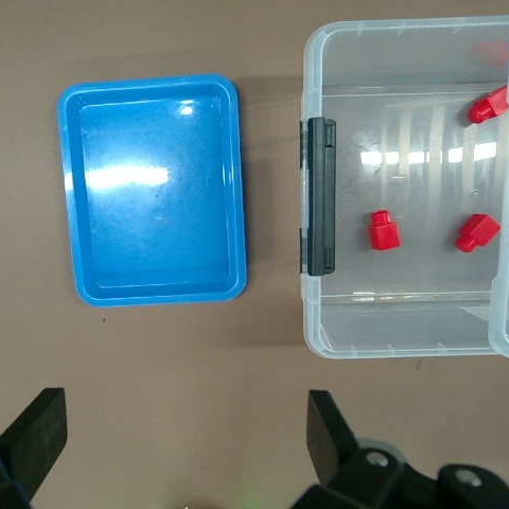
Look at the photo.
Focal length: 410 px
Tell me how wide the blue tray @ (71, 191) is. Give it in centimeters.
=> 26.4 centimeters.
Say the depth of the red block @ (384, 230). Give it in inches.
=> 23.7 inches.
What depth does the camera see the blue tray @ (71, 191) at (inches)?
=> 24.2 inches.
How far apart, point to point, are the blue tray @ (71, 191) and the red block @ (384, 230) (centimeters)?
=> 46.8 centimeters.
